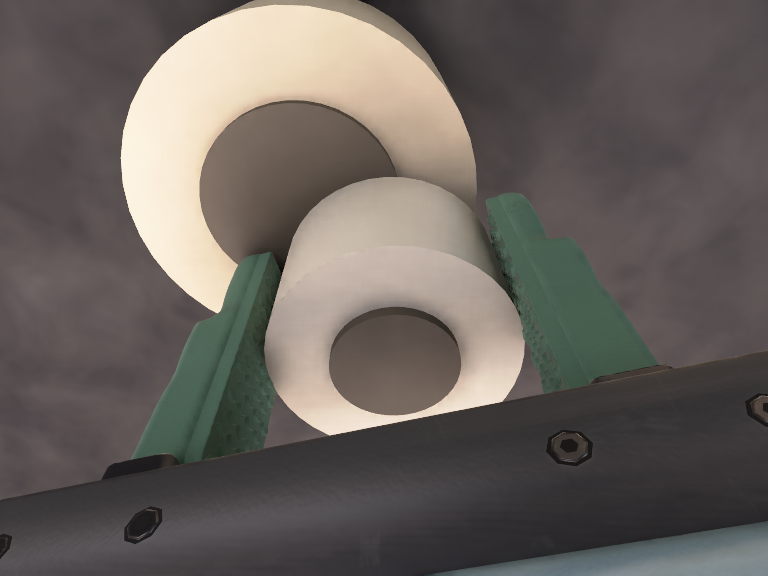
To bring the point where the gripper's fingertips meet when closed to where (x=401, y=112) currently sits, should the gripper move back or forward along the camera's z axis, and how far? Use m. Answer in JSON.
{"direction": "back", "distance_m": 0.018}

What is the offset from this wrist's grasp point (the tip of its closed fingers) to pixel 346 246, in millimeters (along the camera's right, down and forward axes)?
(-8, 1, -41)

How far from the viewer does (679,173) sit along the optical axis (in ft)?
0.630

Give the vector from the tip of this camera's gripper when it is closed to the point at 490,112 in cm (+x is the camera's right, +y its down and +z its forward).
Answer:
(3.6, -5.0, 2.7)

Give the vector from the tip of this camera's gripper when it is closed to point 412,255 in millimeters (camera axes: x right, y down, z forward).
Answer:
(6, 3, -43)

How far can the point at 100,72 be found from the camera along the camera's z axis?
17.0 centimetres

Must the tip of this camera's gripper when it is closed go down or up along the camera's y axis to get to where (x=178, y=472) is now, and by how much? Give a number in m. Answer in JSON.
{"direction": "down", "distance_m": 0.033}

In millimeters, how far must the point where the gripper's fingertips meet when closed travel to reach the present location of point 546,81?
81

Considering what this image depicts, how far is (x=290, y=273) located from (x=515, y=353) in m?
0.055

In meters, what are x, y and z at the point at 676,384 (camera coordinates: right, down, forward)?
(0.033, 0.011, 0.061)

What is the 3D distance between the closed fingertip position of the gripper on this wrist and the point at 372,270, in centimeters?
4.2

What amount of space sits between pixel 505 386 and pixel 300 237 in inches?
2.47

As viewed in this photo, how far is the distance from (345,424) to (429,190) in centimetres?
6.3

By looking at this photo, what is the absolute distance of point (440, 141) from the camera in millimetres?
139

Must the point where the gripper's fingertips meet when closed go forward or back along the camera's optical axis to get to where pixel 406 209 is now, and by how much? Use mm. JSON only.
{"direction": "back", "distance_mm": 30}

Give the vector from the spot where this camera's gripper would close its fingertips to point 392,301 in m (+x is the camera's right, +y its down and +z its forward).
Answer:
(0.002, 0.012, -0.037)

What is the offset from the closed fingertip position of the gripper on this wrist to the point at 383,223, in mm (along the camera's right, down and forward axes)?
(0, -5, -36)

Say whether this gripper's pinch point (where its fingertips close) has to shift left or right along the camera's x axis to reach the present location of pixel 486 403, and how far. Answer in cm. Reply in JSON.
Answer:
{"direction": "right", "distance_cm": 2.5}

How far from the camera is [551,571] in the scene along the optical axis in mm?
47

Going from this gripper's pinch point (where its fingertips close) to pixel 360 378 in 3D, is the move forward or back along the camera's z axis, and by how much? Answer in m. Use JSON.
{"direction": "back", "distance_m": 0.029}
